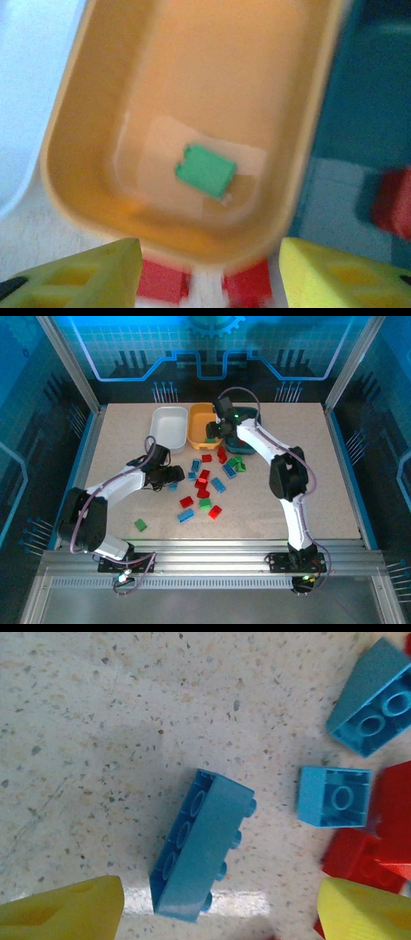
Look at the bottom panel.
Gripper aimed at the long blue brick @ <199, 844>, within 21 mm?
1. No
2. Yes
2
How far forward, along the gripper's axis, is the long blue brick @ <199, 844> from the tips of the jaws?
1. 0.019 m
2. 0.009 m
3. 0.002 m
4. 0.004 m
1
